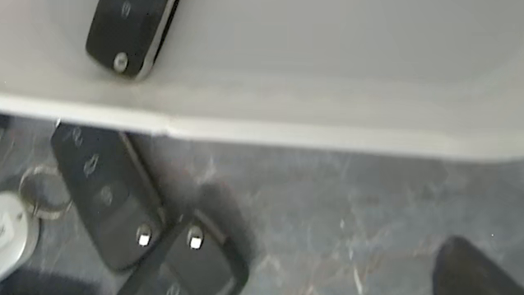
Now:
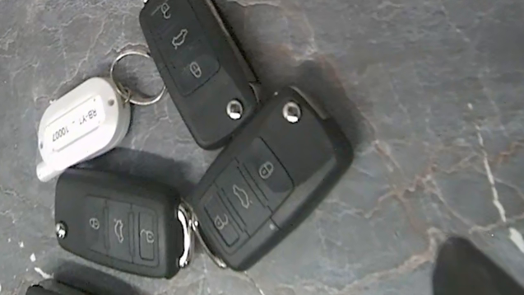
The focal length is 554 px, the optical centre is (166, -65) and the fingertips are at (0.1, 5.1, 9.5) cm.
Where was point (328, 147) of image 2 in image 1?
[227, 270]
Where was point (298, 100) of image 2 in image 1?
[200, 225]
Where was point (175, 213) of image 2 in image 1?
out of view
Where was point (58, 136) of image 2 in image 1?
out of view
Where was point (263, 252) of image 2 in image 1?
out of view
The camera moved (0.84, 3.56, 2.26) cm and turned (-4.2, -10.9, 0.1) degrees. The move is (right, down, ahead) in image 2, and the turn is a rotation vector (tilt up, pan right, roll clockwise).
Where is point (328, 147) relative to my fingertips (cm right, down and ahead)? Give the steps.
Same point in image 1: (227, 270)
Lens distortion: small, but non-square pixels can throw off triangulation
Estimated depth: about 18.3 cm
Right of the camera: about 5.4 cm
Down from the camera: about 6.5 cm
From the fingertips = (right, down, depth) - fingertips = (5.4, 6.5, 18.3) - (0.1, 5.1, 9.5) = (5.3, 1.4, 8.8) cm
Would closing now pinch that exact spot? no
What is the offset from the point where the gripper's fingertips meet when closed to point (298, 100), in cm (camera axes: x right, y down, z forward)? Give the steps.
Same point in image 1: (200, 225)
Lens distortion: small, but non-square pixels can throw off triangulation
Estimated depth: about 19.2 cm
Right of the camera: about 4.6 cm
Down from the camera: about 5.3 cm
From the fingertips = (right, down, depth) - fingertips = (4.6, 5.3, 19.2) - (0.1, 5.1, 9.5) = (4.5, 0.2, 9.7) cm
Would closing now pinch that exact spot? no
